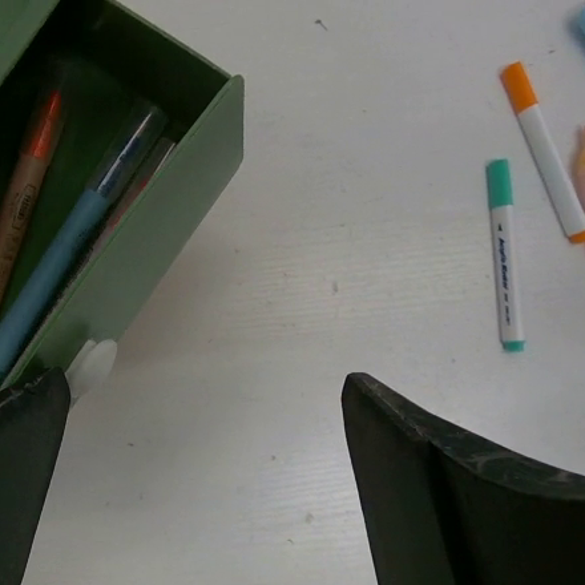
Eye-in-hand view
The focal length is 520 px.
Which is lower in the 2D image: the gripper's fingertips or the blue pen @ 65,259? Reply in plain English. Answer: The gripper's fingertips are lower in the 2D image.
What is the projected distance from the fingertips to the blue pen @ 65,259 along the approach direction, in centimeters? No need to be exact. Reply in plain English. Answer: Looking down the gripper's axis, the fingertips are behind the blue pen @ 65,259 by 6 cm.
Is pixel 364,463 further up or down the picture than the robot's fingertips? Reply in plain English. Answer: Pixel 364,463 is further down in the picture.
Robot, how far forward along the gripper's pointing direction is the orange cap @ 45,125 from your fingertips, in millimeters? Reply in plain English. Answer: The along-axis distance from the fingertips to the orange cap @ 45,125 works out to 99 mm.
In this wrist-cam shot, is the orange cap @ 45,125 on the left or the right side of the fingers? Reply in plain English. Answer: Horizontally, the orange cap @ 45,125 is offset from the gripper to the left.
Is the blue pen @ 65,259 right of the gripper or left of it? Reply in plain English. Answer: Compared with the jaws, the blue pen @ 65,259 is off to the left.
